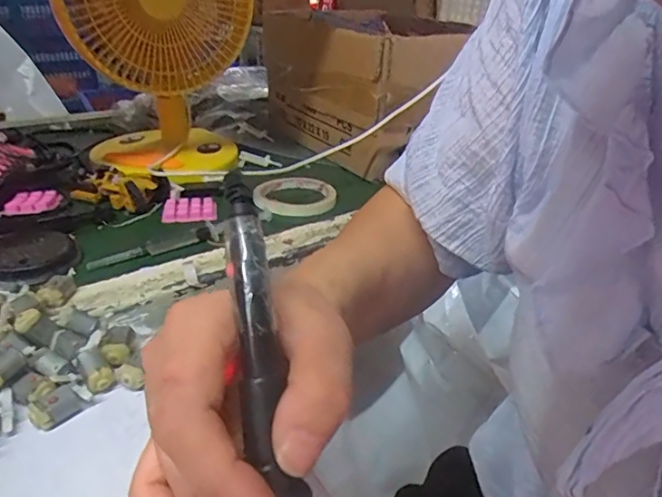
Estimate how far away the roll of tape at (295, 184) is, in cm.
63.8
